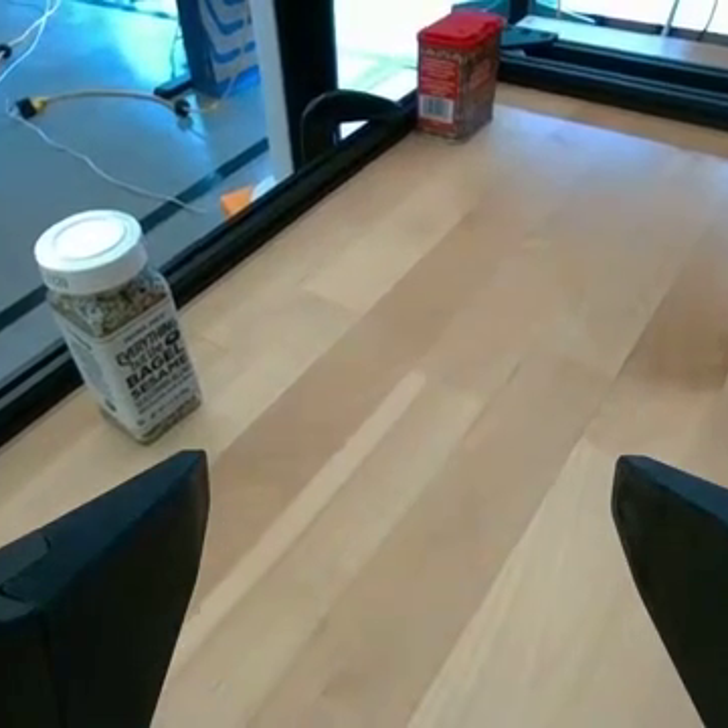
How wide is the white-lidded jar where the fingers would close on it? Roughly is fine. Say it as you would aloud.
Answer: five centimetres
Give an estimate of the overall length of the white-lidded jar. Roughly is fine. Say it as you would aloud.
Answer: eleven centimetres
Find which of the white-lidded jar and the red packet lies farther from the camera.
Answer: the red packet
